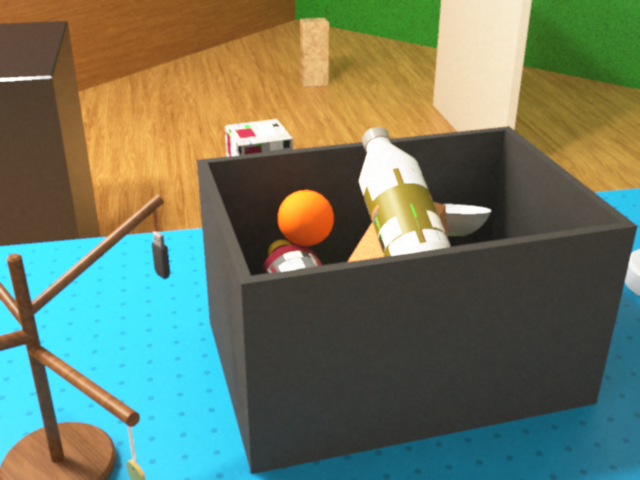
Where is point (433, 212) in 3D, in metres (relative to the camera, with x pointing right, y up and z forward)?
(0.110, 0.027, 0.778)

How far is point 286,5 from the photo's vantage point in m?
5.002

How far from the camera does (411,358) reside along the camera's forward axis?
2.492 feet

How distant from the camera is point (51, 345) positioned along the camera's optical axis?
95.1 cm

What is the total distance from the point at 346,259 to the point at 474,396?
25.7 centimetres

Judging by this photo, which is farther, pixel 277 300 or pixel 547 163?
pixel 547 163

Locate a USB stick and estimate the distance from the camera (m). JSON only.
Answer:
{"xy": [160, 256], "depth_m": 0.758}

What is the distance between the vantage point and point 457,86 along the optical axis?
3.439m

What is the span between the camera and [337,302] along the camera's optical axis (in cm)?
70.3

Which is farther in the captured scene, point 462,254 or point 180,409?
point 180,409

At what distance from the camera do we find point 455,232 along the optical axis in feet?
2.903

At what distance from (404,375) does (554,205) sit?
0.266 m

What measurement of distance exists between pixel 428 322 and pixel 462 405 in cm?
12.1

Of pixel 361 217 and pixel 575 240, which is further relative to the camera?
pixel 361 217

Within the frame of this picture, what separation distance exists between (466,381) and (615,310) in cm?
16.7

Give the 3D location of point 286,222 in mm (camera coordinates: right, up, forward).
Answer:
(-35, 19, 848)

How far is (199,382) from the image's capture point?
0.894m

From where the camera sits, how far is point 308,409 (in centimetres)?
75.5
